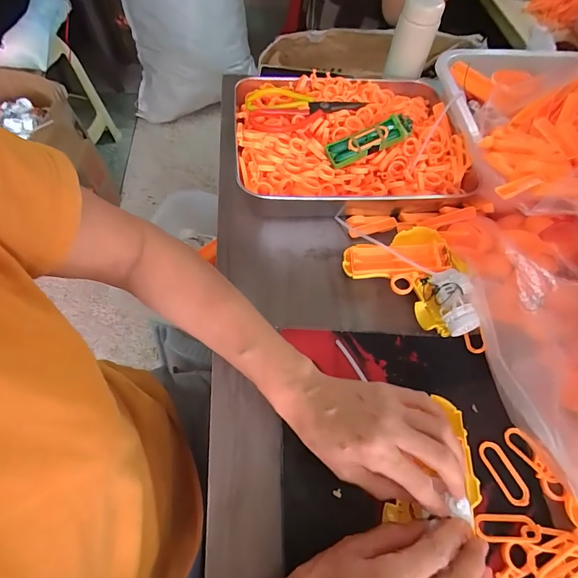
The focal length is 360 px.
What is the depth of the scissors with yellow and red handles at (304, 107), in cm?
50.4
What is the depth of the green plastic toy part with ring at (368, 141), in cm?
46.9
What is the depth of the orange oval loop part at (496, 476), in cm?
32.5
